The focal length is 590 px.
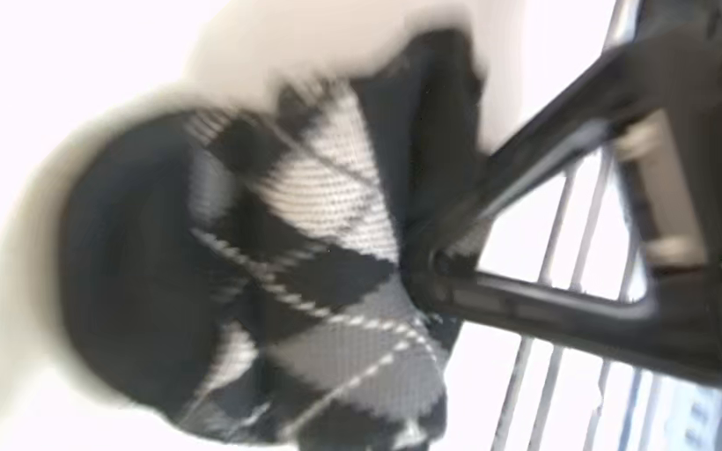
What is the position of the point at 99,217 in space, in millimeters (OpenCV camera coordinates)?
(-63, -3, 142)

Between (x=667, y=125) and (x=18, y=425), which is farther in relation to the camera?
(x=18, y=425)

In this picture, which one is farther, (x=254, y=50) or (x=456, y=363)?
(x=456, y=363)

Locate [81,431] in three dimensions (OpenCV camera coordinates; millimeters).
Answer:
(-67, 45, 146)

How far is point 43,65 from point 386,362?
104 millimetres

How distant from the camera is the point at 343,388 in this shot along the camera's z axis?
13.8 cm

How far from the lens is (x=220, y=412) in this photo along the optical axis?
0.486 ft

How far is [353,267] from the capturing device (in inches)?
5.43

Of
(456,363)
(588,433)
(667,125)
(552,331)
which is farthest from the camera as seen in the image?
(588,433)

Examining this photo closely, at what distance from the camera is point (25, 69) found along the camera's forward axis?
133 mm

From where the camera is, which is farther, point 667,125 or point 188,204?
point 188,204

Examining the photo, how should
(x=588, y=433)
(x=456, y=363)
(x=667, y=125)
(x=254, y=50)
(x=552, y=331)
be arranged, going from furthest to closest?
1. (x=588, y=433)
2. (x=456, y=363)
3. (x=254, y=50)
4. (x=552, y=331)
5. (x=667, y=125)

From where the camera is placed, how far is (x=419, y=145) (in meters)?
0.149

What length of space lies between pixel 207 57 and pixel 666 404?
0.775 feet

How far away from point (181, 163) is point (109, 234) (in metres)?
0.024

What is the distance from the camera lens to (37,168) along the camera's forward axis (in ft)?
0.447

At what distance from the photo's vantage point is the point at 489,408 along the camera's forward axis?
0.717 feet

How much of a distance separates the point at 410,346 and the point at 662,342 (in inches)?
2.06

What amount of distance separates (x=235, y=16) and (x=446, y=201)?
76 millimetres

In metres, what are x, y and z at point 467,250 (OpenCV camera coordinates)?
(0.027, 0.005, 0.153)

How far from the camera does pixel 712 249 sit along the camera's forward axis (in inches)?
4.16

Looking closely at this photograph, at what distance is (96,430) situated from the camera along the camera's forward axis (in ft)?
0.486

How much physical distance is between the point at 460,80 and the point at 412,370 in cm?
6.8
